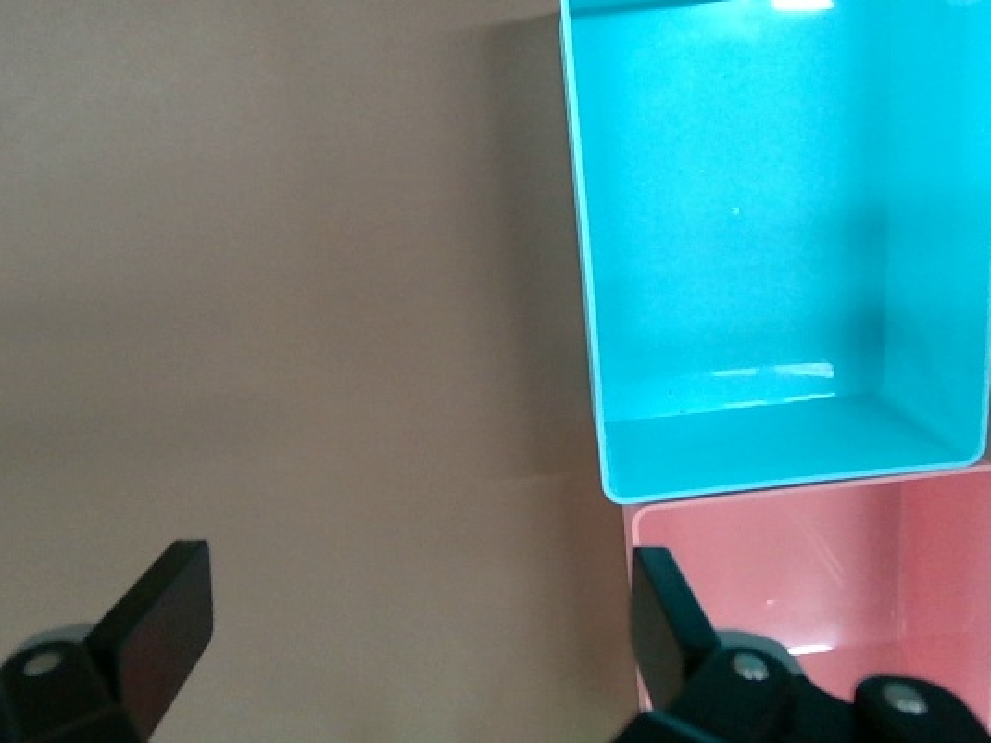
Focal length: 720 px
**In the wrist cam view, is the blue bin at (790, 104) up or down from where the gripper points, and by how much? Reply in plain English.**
In the eye-in-hand camera, the up/down gap between the gripper's aim and the blue bin at (790, 104) is 15.6 centimeters up.

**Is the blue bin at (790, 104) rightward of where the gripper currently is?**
Yes

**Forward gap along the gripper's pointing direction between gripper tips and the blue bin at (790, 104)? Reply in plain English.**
The blue bin at (790, 104) lies ahead of the gripper tips, along the gripper axis, by 34.5 centimeters.

